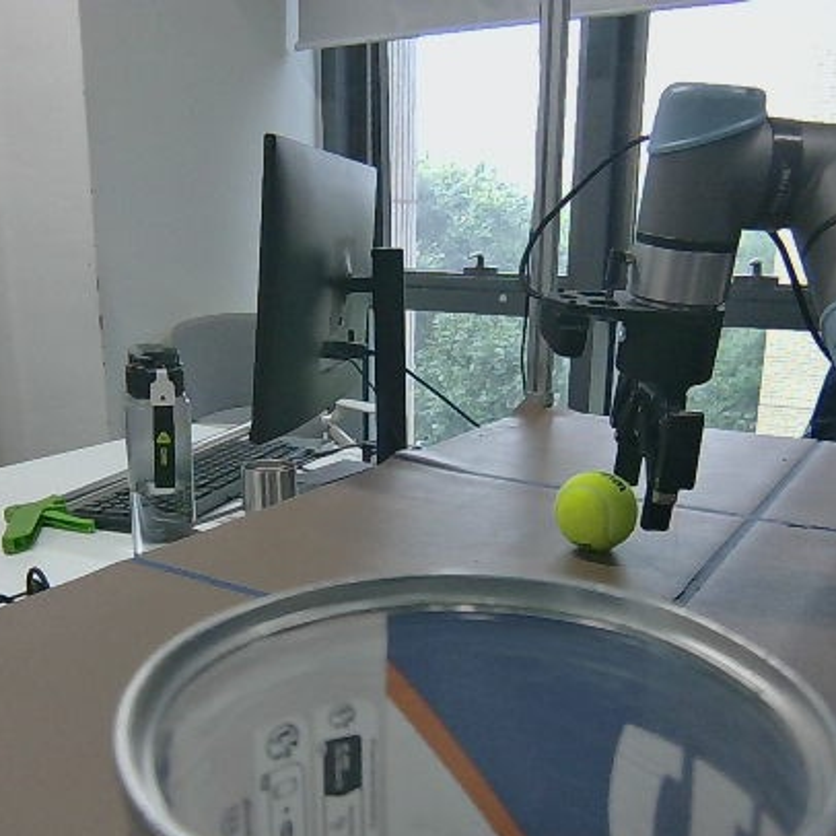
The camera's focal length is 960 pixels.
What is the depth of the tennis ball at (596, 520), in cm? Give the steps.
True size ≈ 6.4 cm
Edges: (596, 472), (596, 550)
Apparent size = 550 - 472 = 78 px
Distance = focal length × true size / apparent size = 960 × 6.4 / 78 = 78.8 cm
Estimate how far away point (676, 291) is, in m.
0.68
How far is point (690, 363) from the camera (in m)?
0.70
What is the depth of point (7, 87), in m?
2.24
